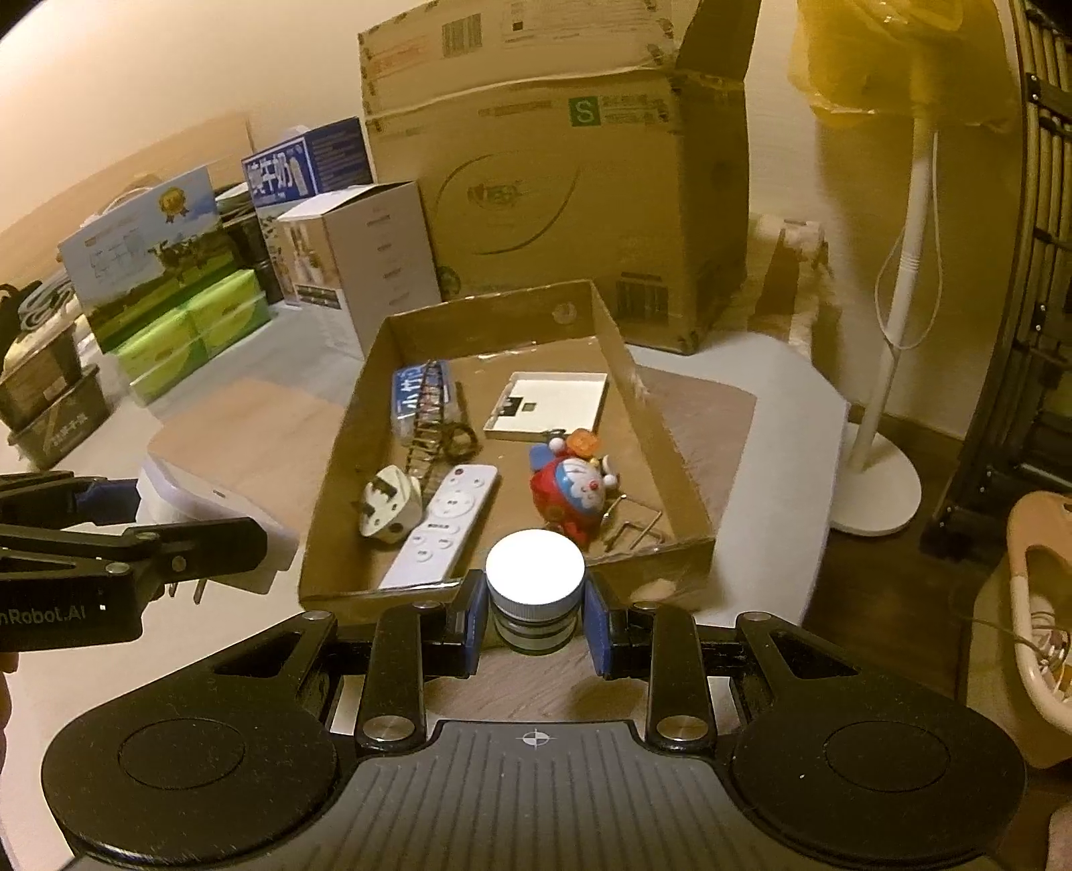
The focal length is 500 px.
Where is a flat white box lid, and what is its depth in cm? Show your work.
Pixel: (550, 406)
Edges: (495, 406), (602, 407)
Size in the image = sqrt((602 - 495)**2 + (407 - 406)**2) = 107 px
True size ~ 9.2 cm
Distance from the camera = focal length * true size / size in the image = 500 * 9.2 / 107 = 43.0 cm
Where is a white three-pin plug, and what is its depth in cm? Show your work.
Pixel: (392, 510)
Edges: (379, 540), (404, 472)
Size in the image = sqrt((404 - 379)**2 + (540 - 472)**2) = 72 px
True size ~ 4.9 cm
Distance from the camera = focal length * true size / size in the image = 500 * 4.9 / 72 = 34.0 cm
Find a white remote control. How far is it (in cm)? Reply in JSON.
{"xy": [446, 526], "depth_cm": 31.8}
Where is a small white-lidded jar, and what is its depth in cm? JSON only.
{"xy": [534, 583], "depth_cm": 12.9}
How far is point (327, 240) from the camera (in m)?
0.45
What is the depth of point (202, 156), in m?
1.32
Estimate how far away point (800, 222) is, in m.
0.78
